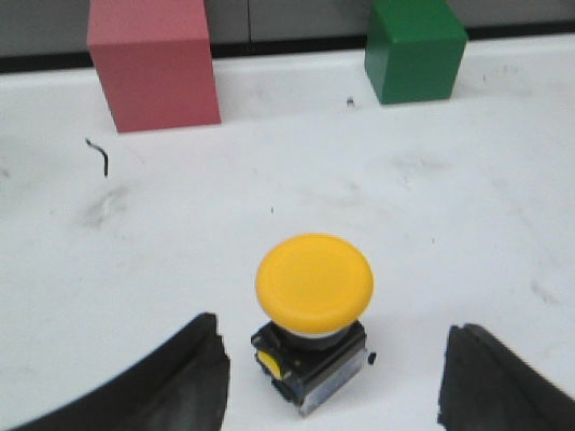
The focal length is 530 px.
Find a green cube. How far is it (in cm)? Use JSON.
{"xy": [417, 38], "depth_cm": 31.2}
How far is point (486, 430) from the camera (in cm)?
9.5
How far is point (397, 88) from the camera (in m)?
0.337
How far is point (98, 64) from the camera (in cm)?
27.3
